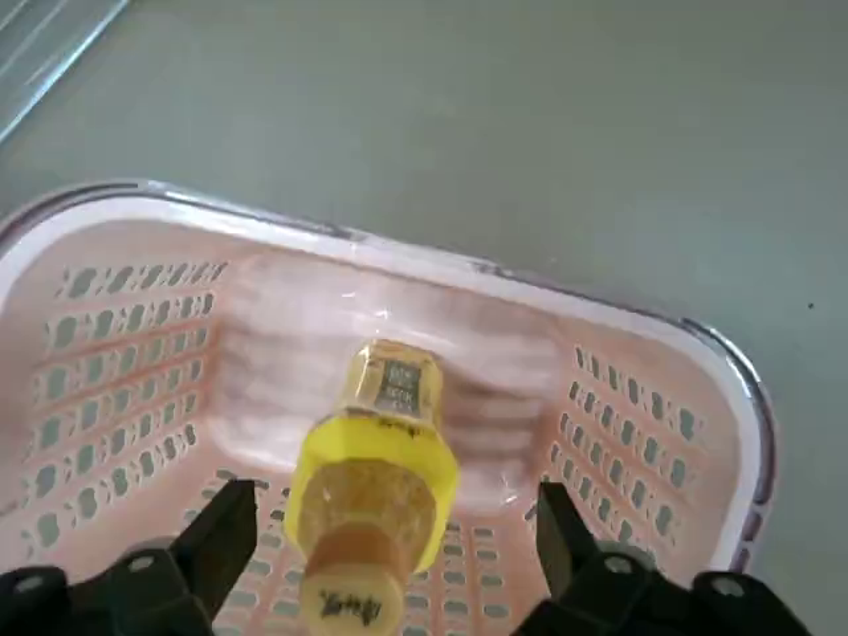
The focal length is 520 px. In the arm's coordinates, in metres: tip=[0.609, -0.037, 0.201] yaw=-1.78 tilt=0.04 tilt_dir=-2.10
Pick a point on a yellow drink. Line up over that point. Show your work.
Yellow drink: at (371, 484)
Going straight down, the gripper lands at: (400, 462)
Error right in the image ~ -0.009 m
Error up in the image ~ -0.004 m
Image right, in the arm's axes = (cos(yaw), sin(yaw)) = (cos(-1.78), sin(-1.78)) = (-0.208, -0.978)
Image up, in the arm's axes = (-sin(yaw), cos(yaw)) = (0.978, -0.208)
Move = error right * image right + error up * image up = -0.009 * (-0.208, -0.978) + (-0.004) * (0.978, -0.208) = (-0.002, 0.010) m
Goal = tip + move = (0.609, -0.037) + (-0.002, 0.010) = (0.607, -0.027) m
Distance to move = sqrt((-0.002)**2 + 0.010**2) = 0.010 m
Already lined up (within 0.02 m)? 0.010 < 0.02, so yes
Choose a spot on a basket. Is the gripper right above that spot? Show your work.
Basket: at (663, 384)
Going straight down, the gripper lands at: (400, 462)
Error right in the image ~ 0.112 m
Error up in the image ~ 0.016 m
Image right, in the arm's axes = (cos(yaw), sin(yaw)) = (cos(-1.78), sin(-1.78)) = (-0.208, -0.978)
Image up, in the arm's axes = (-sin(yaw), cos(yaw)) = (0.978, -0.208)
Move = error right * image right + error up * image up = 0.112 * (-0.208, -0.978) + 0.016 * (0.978, -0.208) = (-0.008, -0.113) m
Goal = tip + move = (0.609, -0.037) + (-0.008, -0.113) = (0.601, -0.150) m
Distance to move = sqrt((-0.008)**2 + (-0.113)**2) = 0.113 m
Lined up (within 0.02 m)? 0.113 >= 0.02, so no
